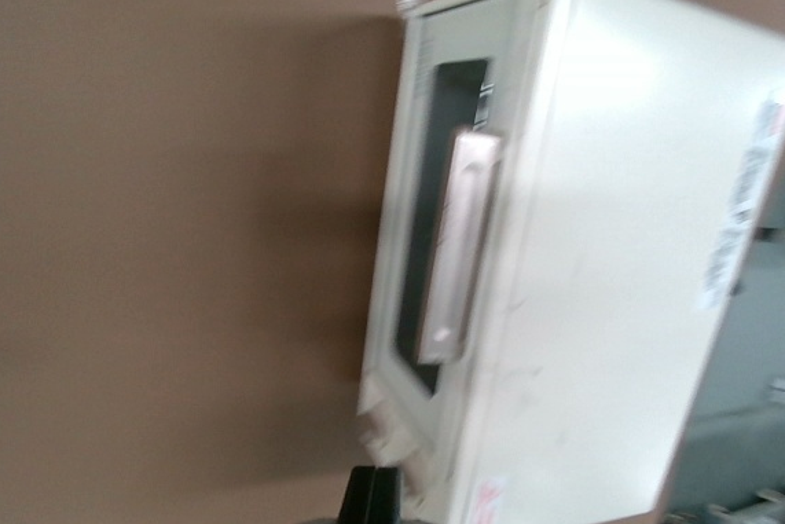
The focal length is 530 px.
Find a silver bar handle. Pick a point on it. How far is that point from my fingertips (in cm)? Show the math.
Where the fingertips would meet: pixel (384, 488), depth ≈ 15.5 cm
Silver bar handle: pixel (463, 201), depth ≈ 28.4 cm
Forward = object depth − fingertip depth = 28.4 − 15.5 = 12.9 cm
Right of the fingertips ≈ 3.5 cm
Down from the fingertips ≈ -10.9 cm
Total distance = √(forward² + right² + down²) = √(12.9² + 3.5² + (-10.9)²) = 17.2 cm
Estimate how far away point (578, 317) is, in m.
0.322
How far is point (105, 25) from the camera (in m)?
0.347
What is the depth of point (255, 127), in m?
0.406
